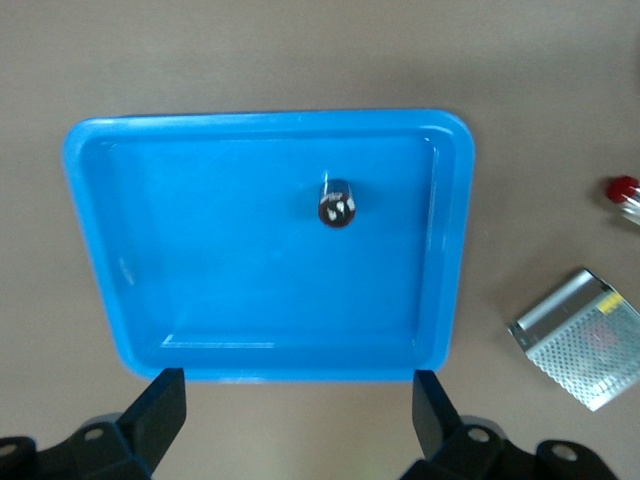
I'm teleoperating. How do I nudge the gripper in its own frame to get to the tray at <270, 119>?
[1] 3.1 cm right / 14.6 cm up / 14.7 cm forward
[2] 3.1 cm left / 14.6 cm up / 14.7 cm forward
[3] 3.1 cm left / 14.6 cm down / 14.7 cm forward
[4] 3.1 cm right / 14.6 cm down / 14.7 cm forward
[2] 3.1 cm left / 14.6 cm up / 14.7 cm forward
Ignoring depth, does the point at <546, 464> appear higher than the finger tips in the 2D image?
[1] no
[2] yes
[1] no
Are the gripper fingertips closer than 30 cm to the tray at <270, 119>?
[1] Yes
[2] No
[1] Yes
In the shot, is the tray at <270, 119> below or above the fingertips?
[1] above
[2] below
[1] above
